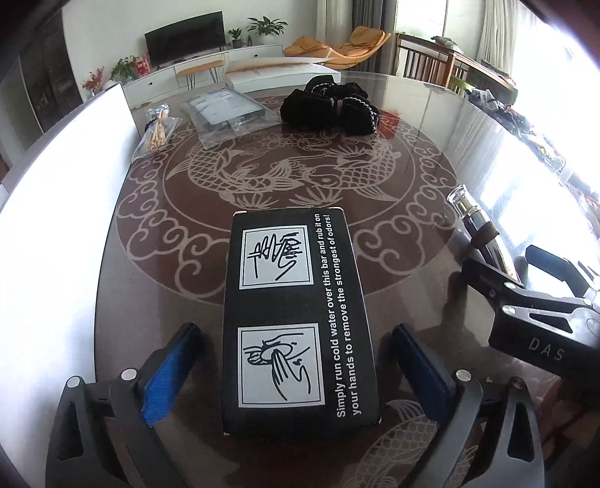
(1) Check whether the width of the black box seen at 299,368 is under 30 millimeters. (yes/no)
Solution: no
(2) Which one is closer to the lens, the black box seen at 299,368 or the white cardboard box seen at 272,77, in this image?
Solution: the black box
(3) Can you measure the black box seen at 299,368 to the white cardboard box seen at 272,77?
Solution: 416 millimeters
